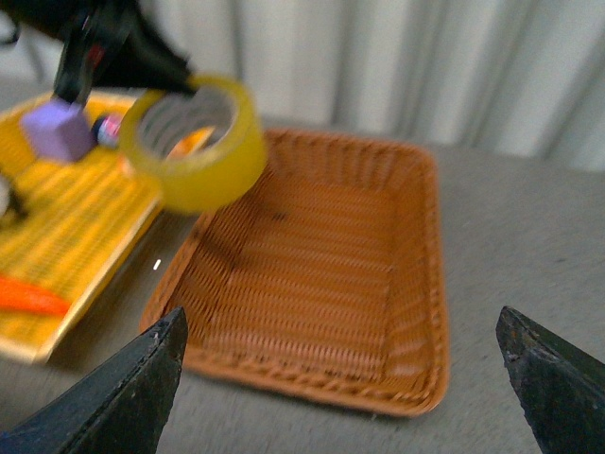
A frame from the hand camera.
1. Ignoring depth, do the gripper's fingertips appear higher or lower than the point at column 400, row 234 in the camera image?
lower
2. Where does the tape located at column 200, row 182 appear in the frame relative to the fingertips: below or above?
above
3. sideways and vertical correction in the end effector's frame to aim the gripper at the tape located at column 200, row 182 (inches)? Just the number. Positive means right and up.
-3.3, -1.5
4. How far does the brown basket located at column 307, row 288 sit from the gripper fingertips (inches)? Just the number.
11.7
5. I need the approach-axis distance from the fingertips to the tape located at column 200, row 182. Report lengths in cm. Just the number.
18.6
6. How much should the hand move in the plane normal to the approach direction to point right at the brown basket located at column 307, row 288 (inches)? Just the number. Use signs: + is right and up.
-0.2, -7.1
